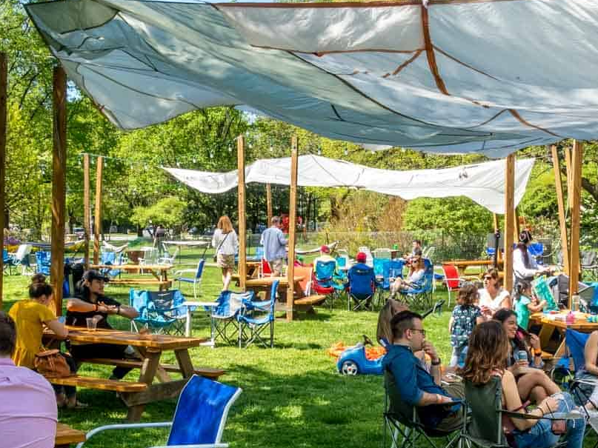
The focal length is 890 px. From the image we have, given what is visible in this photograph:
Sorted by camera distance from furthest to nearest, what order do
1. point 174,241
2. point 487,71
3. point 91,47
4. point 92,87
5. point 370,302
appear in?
point 174,241
point 370,302
point 92,87
point 91,47
point 487,71

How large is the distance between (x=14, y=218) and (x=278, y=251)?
821 inches

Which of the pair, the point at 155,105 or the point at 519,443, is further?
the point at 155,105

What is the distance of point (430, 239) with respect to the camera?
30270mm

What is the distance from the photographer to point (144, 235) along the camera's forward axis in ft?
151

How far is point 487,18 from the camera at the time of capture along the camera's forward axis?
3.90m

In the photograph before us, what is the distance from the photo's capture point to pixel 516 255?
15215 mm

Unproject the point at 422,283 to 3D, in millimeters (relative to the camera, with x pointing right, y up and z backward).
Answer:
(2202, -1097, -15951)

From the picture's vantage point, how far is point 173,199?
1734 inches

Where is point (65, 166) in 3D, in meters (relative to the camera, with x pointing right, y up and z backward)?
(-1.96, 0.47, -7.49)

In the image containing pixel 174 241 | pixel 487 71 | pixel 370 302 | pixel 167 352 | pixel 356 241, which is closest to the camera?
pixel 487 71

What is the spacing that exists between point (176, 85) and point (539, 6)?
285 centimetres

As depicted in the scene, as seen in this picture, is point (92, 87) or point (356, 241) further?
point (356, 241)

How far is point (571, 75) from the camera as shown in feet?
13.6

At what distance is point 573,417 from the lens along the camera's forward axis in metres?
5.40

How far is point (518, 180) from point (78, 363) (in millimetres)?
9378

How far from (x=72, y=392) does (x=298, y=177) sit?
403 inches

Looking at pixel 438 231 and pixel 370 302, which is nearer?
pixel 370 302

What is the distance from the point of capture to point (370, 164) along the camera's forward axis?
3322 cm

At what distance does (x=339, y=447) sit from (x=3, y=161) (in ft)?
11.0

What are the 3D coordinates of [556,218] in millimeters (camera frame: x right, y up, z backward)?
(10260, 170, -35847)

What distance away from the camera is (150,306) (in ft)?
38.2

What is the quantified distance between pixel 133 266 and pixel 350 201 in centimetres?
1609
